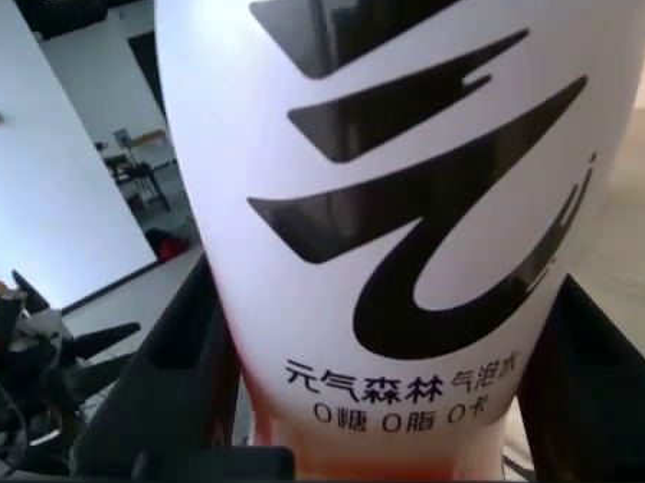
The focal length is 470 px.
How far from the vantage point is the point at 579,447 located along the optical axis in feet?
0.230

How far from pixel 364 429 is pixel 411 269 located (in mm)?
32

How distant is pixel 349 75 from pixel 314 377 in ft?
0.151

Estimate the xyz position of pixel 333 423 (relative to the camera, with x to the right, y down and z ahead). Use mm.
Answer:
(2, 31, 78)

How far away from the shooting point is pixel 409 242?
0.197 ft

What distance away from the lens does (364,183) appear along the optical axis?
5.7cm

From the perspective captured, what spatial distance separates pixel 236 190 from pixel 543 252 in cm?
4.4

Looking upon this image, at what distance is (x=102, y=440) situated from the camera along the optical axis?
67mm

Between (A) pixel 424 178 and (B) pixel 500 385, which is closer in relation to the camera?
(A) pixel 424 178

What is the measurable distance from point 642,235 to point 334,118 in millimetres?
422

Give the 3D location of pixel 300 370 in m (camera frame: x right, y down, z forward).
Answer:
(-0.004, 0.021, 0.074)

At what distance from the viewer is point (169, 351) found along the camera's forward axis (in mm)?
83

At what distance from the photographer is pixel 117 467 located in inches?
2.49

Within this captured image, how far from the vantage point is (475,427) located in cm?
8.2

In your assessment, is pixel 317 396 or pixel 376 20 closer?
pixel 376 20

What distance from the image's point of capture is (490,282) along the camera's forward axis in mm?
65

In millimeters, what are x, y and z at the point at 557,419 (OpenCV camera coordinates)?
(40, 31, 78)

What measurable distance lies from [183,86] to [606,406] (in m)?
0.077

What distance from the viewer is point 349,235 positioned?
60mm

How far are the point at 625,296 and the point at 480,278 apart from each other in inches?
12.86

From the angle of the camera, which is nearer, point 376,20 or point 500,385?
point 376,20
